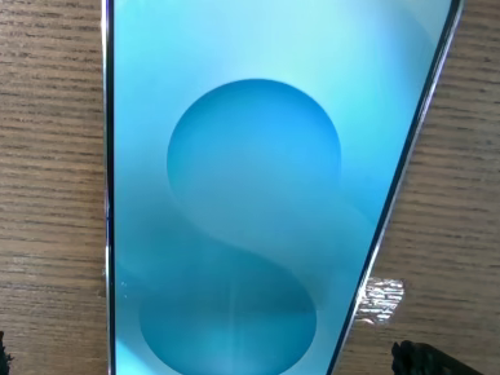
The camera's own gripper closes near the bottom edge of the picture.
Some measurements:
To point right at the phone at [274, 71], I need to shift one centimetre right and six centimetres up.
The z-distance from the camera to the phone at [274, 71] is nine centimetres.
